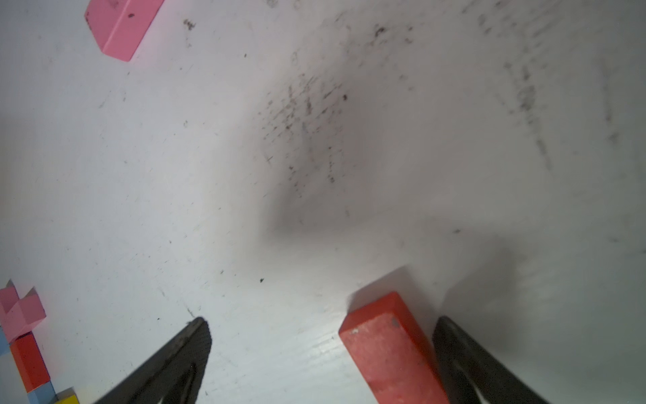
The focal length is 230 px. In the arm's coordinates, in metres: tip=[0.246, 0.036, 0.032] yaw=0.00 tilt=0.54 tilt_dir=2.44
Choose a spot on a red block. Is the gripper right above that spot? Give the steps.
Red block: at (384, 340)
Where the gripper would land: (341, 300)
Offset right in the image ≈ 0.024 m
Offset up in the image ≈ -0.004 m
Image right, in the arm's axes = (cos(yaw), sin(yaw)) = (cos(0.00), sin(0.00)) = (1.000, 0.000)
Image up, in the arm's axes = (-sin(yaw), cos(yaw)) = (0.000, 1.000)
Move = offset right * image right + offset up * image up = 0.024 * (1.000, 0.000) + (-0.004) * (0.000, 1.000) = (0.024, -0.004) m
New position = tip + move = (0.246, 0.036) + (0.024, -0.004) = (0.270, 0.032) m
Distance to move = sqrt(0.024^2 + (-0.004)^2) = 0.024 m
Lined up (within 0.02 m)? 0.024 >= 0.02, so no
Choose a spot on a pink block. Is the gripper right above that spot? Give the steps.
Pink block: at (119, 20)
Where the gripper would land: (341, 300)
Offset right in the image ≈ -0.133 m
Offset up in the image ≈ 0.143 m
Image right, in the arm's axes = (cos(yaw), sin(yaw)) = (cos(0.00), sin(0.00)) = (1.000, 0.000)
Image up, in the arm's axes = (-sin(yaw), cos(yaw)) = (0.000, 1.000)
Move = offset right * image right + offset up * image up = -0.133 * (1.000, 0.000) + 0.143 * (0.000, 1.000) = (-0.133, 0.143) m
New position = tip + move = (0.246, 0.036) + (-0.133, 0.143) = (0.113, 0.179) m
Distance to move = sqrt((-0.133)^2 + 0.143^2) = 0.195 m
Lined up (within 0.02 m)? 0.195 >= 0.02, so no
